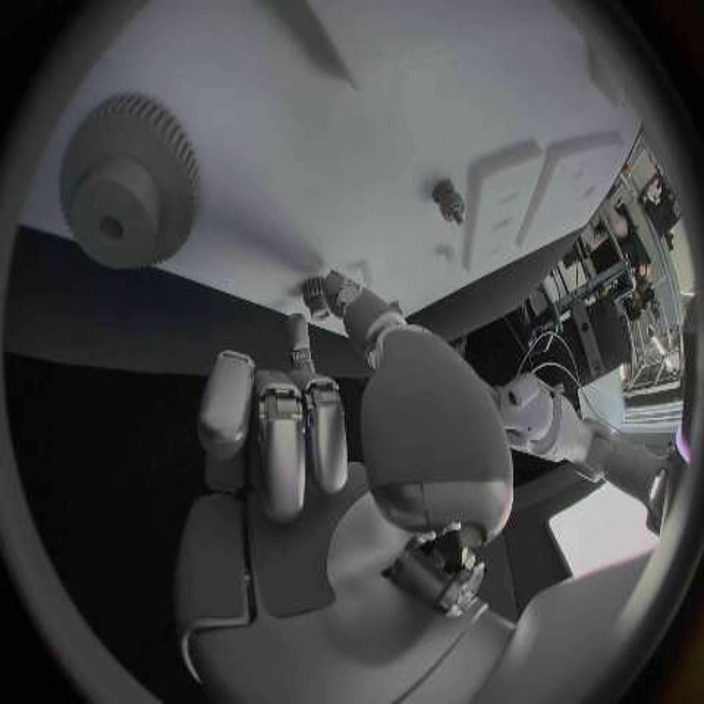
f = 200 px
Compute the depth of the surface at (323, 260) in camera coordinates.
Roughly 0.12 metres

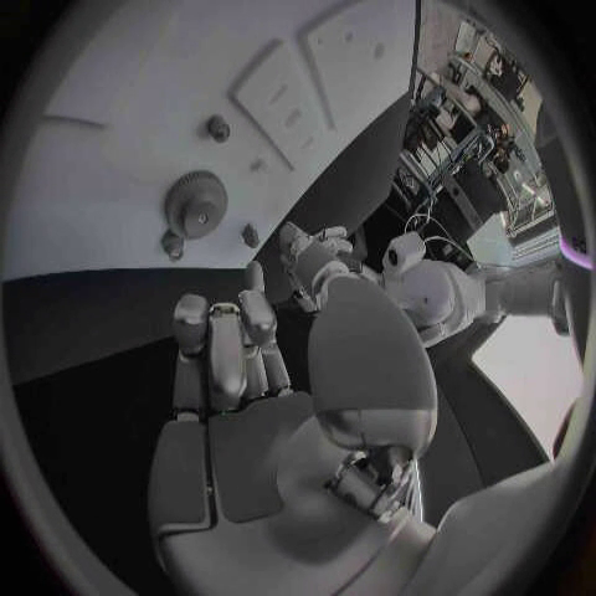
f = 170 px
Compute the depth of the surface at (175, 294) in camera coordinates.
Roughly 0.22 metres

